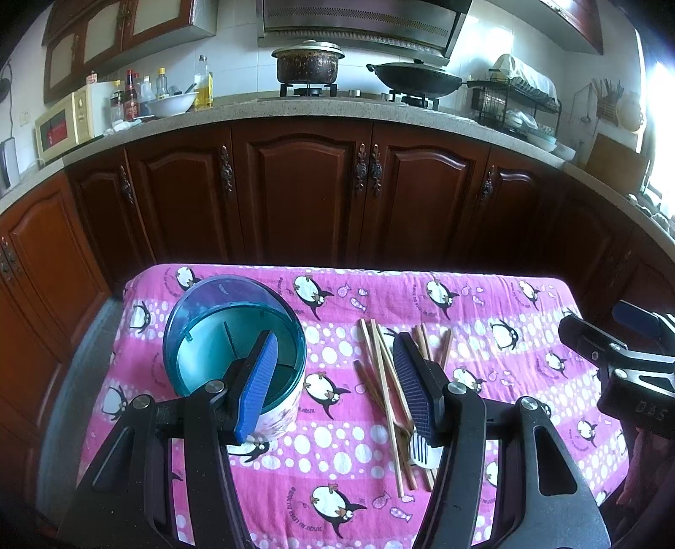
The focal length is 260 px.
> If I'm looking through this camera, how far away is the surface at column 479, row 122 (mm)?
1025
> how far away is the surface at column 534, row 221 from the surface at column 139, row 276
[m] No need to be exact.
1.28
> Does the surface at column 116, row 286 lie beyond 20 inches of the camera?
yep
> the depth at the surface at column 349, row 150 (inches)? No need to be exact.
27
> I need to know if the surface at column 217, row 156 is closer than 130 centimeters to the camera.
yep
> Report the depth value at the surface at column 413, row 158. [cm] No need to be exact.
69
